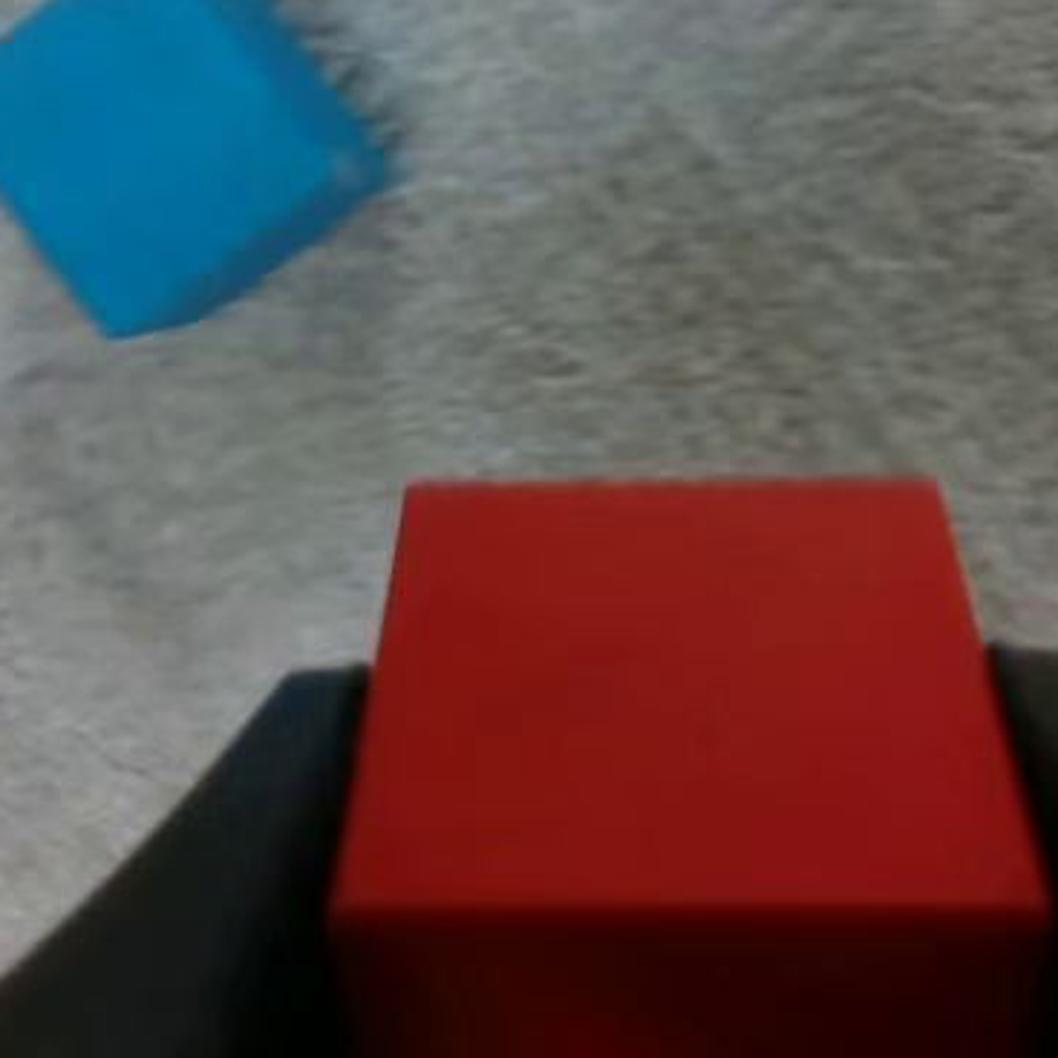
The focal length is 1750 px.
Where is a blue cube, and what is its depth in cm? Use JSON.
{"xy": [157, 125], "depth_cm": 21.9}
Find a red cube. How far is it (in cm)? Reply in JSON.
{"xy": [690, 727], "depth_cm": 10.9}
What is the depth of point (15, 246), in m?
0.26
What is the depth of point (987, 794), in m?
0.10
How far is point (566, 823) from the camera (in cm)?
10.3
